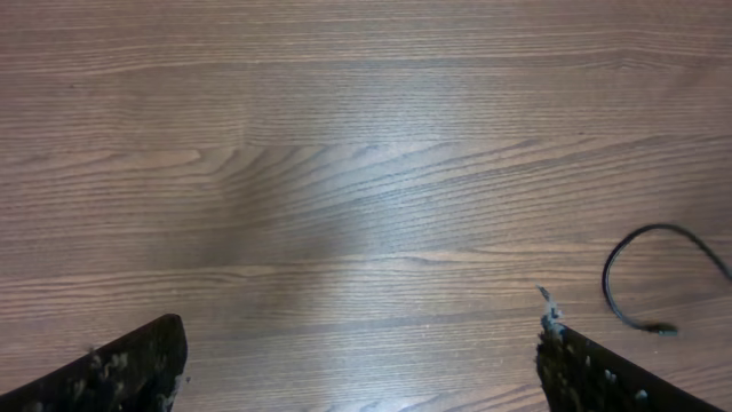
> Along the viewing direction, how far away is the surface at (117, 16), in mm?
375
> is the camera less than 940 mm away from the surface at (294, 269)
Yes.
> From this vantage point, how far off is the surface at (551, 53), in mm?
424
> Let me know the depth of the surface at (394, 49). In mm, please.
406
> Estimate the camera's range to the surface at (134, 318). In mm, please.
383
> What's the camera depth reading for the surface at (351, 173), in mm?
404
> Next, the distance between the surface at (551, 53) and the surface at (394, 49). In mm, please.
184
